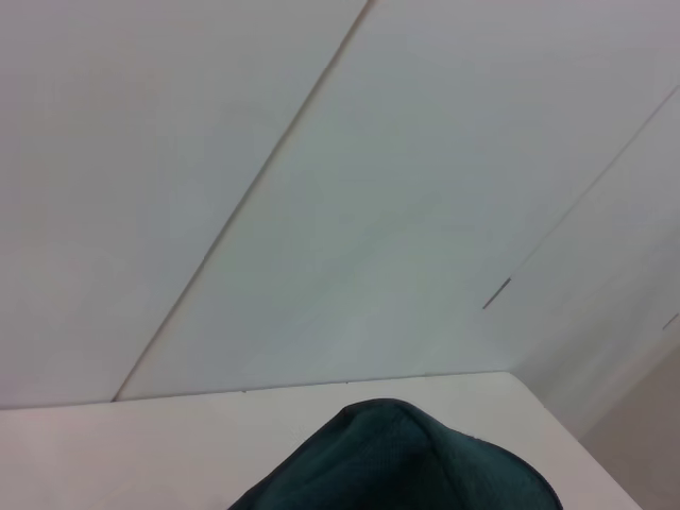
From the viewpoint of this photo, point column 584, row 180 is 23.2 inches away.
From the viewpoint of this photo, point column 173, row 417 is 17.6 inches away.
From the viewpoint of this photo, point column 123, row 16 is 10.0 inches away.
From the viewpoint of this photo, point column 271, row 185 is 14.3 inches away.
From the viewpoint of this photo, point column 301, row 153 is 14.1 inches away.
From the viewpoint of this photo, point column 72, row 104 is 10.5 inches away.
